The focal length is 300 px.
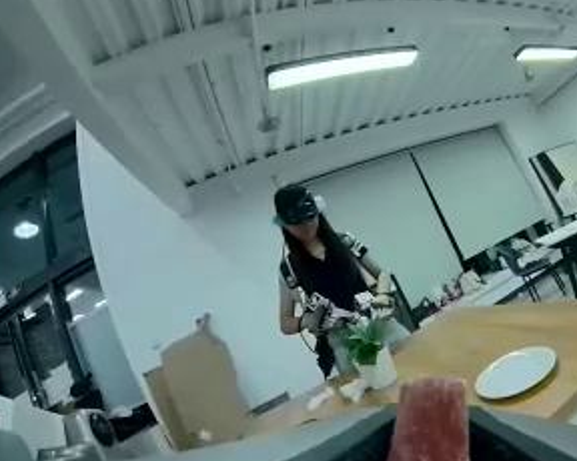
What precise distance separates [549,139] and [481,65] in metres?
2.147

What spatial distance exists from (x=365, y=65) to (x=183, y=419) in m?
3.867

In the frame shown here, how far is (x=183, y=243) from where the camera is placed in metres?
3.899

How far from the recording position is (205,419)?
319.3 cm

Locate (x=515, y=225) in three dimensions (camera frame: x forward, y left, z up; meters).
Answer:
(3.721, -3.368, 0.161)

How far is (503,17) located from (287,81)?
202.4 cm

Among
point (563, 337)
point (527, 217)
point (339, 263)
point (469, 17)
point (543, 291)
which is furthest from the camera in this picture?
point (527, 217)

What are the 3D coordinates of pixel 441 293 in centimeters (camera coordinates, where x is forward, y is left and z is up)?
(346.1, -189.1, -80.4)

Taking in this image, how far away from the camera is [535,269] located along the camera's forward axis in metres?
2.526

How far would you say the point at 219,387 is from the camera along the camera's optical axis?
10.854 ft

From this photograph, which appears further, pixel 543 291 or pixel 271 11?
pixel 543 291

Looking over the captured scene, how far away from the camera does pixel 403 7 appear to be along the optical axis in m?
2.027

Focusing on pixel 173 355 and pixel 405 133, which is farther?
pixel 405 133

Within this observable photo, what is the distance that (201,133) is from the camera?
3145 millimetres

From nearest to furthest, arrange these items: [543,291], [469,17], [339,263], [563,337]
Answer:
[563,337], [339,263], [469,17], [543,291]

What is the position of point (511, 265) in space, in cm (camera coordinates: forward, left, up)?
(266.3, -237.8, -35.3)

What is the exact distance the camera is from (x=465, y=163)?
4029 mm

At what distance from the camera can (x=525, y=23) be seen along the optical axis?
2.041 metres

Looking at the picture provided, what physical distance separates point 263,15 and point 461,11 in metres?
1.586

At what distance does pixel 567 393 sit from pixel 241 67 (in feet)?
9.144

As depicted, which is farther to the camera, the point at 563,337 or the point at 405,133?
the point at 405,133

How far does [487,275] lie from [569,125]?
9.520ft

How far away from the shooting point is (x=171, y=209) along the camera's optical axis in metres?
4.004
